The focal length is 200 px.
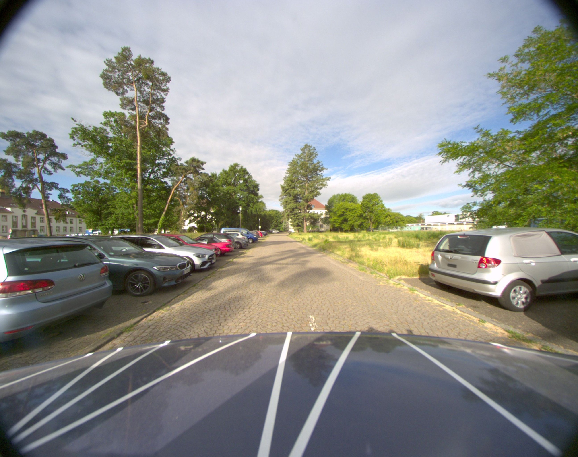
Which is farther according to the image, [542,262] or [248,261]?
[248,261]

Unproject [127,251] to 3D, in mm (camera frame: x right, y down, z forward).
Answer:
(-4982, 620, 6220)

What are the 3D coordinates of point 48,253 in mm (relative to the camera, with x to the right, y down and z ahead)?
(-3793, 359, 3183)

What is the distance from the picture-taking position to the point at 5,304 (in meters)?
2.47

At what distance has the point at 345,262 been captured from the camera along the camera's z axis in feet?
34.1

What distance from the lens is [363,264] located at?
875cm

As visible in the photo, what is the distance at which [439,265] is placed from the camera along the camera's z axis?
4.61 meters

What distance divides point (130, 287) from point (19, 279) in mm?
2194

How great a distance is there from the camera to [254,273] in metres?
8.15

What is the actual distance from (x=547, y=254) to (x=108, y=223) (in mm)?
80405

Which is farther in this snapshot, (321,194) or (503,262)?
(321,194)

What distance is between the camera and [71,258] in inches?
135

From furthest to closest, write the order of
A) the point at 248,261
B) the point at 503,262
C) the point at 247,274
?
the point at 248,261 → the point at 247,274 → the point at 503,262

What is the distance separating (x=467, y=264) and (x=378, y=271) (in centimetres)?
353

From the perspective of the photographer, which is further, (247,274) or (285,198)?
(285,198)

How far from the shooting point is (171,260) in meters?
6.13

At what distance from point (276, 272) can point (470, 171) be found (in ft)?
28.2

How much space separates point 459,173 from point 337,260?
6.32 m

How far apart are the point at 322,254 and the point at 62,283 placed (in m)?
11.9

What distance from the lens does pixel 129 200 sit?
4330 cm

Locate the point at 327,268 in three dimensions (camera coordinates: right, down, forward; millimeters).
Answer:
(1608, 1601, 8698)

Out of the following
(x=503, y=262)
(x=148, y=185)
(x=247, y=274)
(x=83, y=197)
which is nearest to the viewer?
(x=503, y=262)

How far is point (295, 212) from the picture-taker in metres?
66.7
